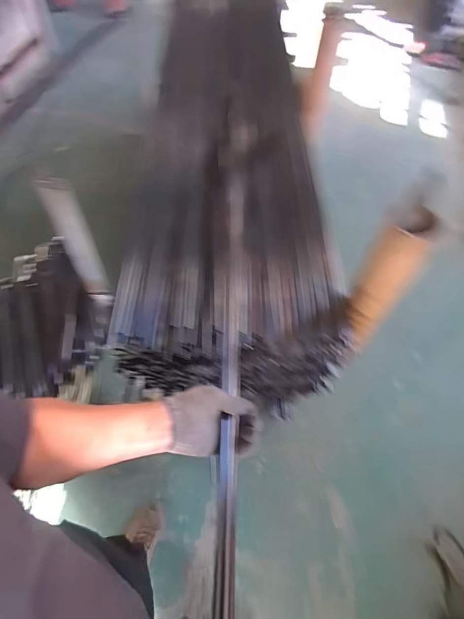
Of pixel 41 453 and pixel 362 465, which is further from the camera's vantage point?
pixel 362 465

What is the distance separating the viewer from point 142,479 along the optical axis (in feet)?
4.438

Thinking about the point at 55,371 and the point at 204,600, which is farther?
the point at 204,600

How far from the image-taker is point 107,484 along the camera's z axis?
1.326 meters

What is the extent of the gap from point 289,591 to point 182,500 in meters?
0.447

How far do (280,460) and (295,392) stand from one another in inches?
21.07

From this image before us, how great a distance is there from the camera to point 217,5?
2.162 m

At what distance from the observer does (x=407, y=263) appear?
651 millimetres

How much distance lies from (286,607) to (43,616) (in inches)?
45.56

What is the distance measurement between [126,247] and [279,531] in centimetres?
156.3

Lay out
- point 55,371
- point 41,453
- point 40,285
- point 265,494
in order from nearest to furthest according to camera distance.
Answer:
point 41,453 < point 55,371 < point 40,285 < point 265,494

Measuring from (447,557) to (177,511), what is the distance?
899mm

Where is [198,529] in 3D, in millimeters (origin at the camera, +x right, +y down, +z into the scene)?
(-114, 755, 1239)

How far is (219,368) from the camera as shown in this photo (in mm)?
792

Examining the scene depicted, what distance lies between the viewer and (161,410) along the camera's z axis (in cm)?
51.2

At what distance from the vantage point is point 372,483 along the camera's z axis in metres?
1.367

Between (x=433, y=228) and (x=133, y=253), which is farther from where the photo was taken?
(x=133, y=253)

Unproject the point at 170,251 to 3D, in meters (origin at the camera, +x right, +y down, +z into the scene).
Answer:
(-0.347, -0.331, 2.037)

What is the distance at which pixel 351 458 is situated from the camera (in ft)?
4.718

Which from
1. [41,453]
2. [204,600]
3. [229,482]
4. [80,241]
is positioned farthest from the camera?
[204,600]

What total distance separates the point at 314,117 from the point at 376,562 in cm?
164.9

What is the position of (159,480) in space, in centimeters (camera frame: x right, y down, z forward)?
(-27.4, 64.3, 135.5)

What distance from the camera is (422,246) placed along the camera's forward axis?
61.3 cm
